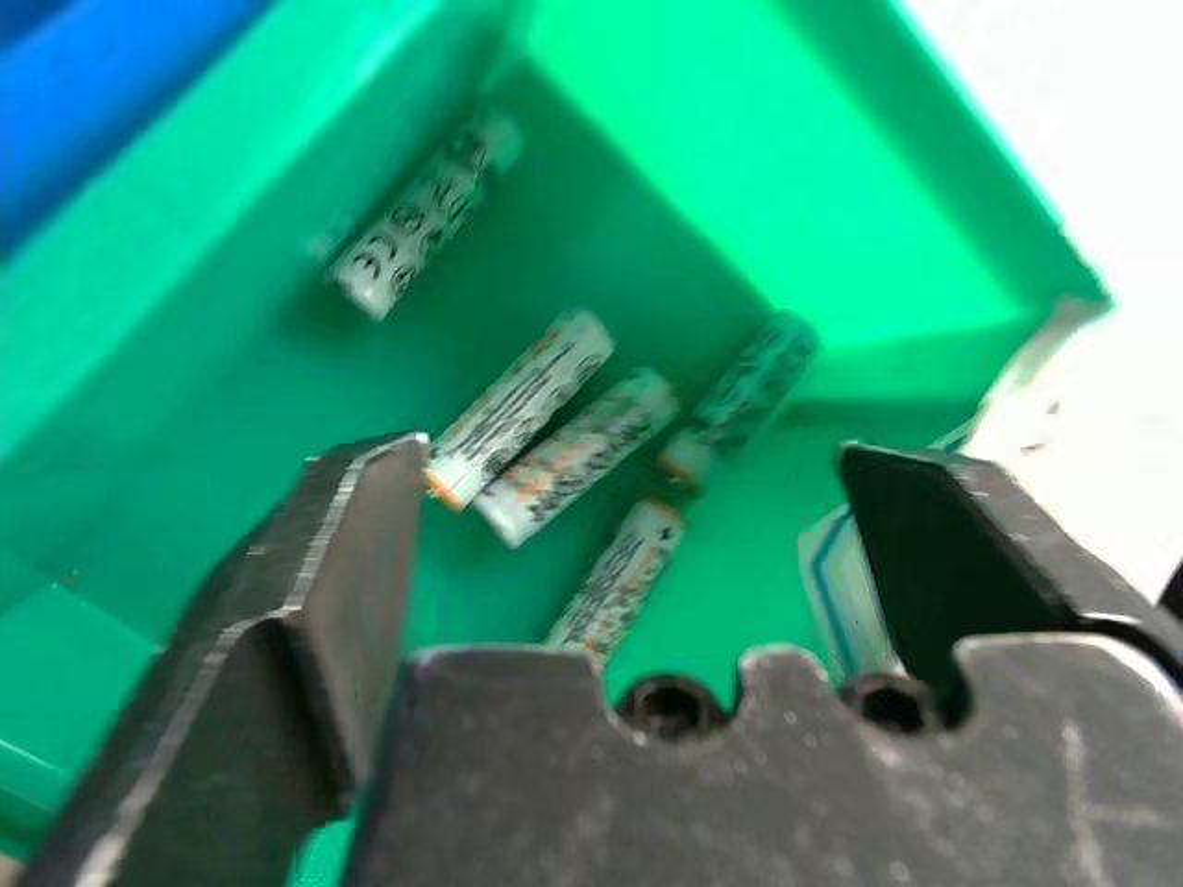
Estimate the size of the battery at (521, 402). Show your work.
Physical span ~ 7.3 cm
Endpoints: (432, 492), (600, 324)
Apparent span = sqrt((600 - 432)**2 + (492 - 324)**2) = 238 px
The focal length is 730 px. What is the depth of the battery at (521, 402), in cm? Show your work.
Distance from the camera = focal length * physical span / apparent span = 730 * 7.3 / 238 = 22.4 cm
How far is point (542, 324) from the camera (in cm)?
23.4
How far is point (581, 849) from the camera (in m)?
0.04
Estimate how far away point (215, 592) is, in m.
0.06
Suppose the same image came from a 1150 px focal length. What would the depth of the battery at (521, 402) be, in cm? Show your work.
Distance from the camera = focal length * physical span / apparent span = 1150 * 7.3 / 238 = 35.3 cm
